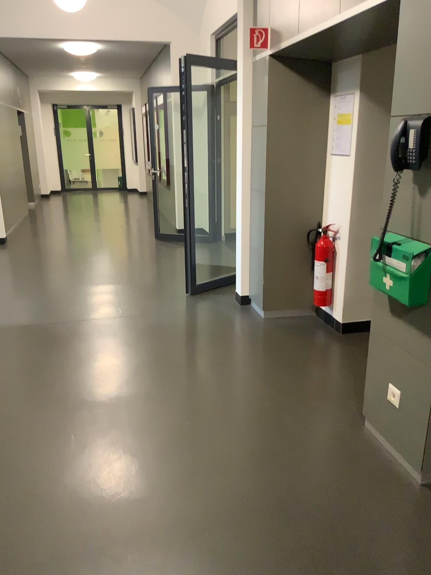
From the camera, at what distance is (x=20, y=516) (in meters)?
2.00

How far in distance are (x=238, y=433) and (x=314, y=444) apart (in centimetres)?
40

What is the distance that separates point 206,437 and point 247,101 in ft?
8.99

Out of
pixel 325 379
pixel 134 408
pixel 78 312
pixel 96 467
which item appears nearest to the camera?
pixel 96 467

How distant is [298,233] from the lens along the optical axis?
3.97 metres

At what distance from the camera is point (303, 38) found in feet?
9.58

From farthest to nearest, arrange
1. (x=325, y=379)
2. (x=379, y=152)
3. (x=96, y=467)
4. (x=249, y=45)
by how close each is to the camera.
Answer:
(x=249, y=45)
(x=379, y=152)
(x=325, y=379)
(x=96, y=467)

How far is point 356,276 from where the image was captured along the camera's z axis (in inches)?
145

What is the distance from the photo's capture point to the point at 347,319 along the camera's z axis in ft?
12.5

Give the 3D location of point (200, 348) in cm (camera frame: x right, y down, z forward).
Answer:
(-11, 50, 356)

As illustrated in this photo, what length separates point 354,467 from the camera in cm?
227

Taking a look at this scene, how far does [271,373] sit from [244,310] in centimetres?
123

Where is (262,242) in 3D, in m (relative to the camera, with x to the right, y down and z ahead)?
(0.40, -0.32, 4.02)

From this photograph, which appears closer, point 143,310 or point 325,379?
point 325,379

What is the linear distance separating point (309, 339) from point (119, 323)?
1572 mm

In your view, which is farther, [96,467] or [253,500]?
[96,467]

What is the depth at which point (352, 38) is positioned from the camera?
9.62ft

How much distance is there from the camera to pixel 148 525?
6.35 feet

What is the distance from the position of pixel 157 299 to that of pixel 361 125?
2.39 meters

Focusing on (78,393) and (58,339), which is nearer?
(78,393)

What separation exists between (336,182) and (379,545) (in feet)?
8.77

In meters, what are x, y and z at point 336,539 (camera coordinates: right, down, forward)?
(0.48, 1.01, 1.87)

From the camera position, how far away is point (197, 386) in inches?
119
